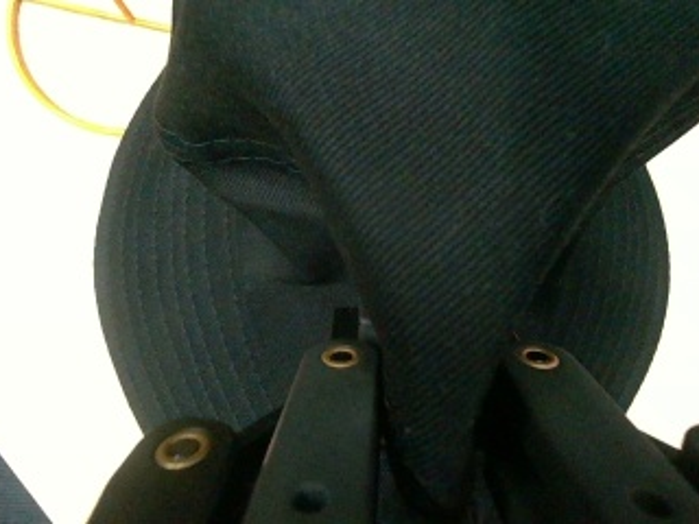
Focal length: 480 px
| measured depth of the surface at [158, 62] | 32.0 cm. |
| the surface at [134, 31] camera depth | 32.3 cm. |
| the surface at [134, 92] depth estimate | 31.8 cm. |
| camera depth of the surface at [33, 477] | 29.1 cm. |
| distance camera to the surface at [66, 236] | 30.9 cm. |
| depth reading for the surface at [671, 173] | 31.7 cm. |
